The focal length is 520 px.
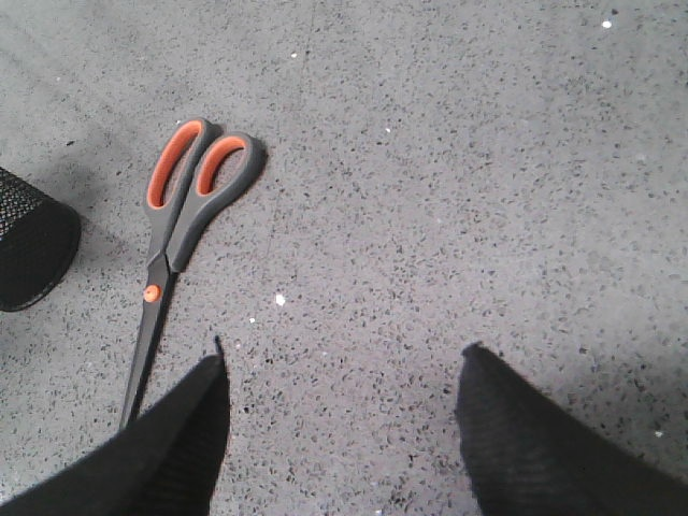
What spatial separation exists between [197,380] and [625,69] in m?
0.249

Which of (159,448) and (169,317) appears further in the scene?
(169,317)

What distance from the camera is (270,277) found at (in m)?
0.282

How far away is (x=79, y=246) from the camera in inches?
13.96

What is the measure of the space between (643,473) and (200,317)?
0.250 metres

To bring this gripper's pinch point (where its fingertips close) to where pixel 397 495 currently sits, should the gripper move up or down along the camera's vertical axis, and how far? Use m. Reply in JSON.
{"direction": "down", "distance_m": 0.067}

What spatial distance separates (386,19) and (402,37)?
0.88 inches

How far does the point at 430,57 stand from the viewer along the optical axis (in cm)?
30.8

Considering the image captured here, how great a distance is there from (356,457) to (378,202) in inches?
4.90

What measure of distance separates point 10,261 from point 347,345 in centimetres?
23.9

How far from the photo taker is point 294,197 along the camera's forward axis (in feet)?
0.987

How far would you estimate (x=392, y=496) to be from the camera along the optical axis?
8.30 inches

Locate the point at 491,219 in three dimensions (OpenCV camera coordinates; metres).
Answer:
(0.067, -0.013, 0.246)

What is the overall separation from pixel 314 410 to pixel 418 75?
193 mm

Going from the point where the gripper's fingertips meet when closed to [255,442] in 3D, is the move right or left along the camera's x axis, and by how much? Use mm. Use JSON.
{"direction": "left", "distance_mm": 43}

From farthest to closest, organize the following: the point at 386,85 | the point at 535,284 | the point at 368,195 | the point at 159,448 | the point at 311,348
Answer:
1. the point at 386,85
2. the point at 368,195
3. the point at 311,348
4. the point at 535,284
5. the point at 159,448

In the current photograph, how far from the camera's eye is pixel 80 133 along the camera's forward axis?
1.363 ft

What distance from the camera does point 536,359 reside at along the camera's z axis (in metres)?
0.212

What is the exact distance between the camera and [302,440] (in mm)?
235

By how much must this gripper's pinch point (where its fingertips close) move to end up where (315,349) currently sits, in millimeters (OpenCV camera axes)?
(-16, 18, 135)

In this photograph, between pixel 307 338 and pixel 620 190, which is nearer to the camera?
pixel 620 190

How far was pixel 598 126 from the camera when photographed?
0.246m

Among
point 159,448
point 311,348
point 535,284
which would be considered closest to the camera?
point 159,448

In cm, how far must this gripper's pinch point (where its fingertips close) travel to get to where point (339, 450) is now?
12.3

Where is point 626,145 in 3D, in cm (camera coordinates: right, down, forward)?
(12.4, -4.5, 23.7)

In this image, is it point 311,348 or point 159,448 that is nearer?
point 159,448

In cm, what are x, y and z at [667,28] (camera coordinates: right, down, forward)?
(15.3, -10.5, 25.5)
